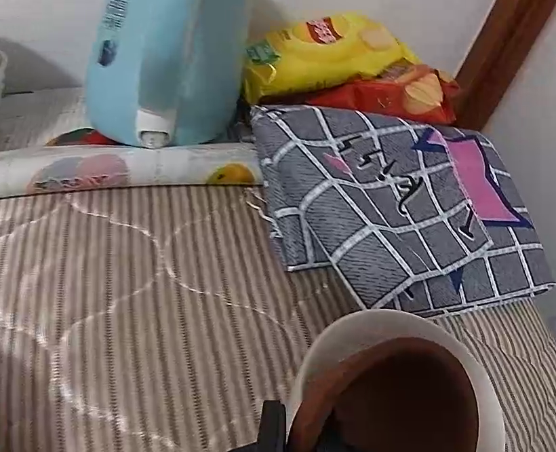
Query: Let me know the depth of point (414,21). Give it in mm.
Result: Approximately 488 millimeters.
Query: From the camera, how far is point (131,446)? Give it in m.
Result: Approximately 0.185 meters.
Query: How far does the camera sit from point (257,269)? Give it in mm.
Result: Approximately 293 millimeters.
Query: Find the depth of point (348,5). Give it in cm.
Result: Approximately 45.5 centimeters.
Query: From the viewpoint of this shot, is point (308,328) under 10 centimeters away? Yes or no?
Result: No.
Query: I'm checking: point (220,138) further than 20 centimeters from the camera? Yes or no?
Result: Yes.
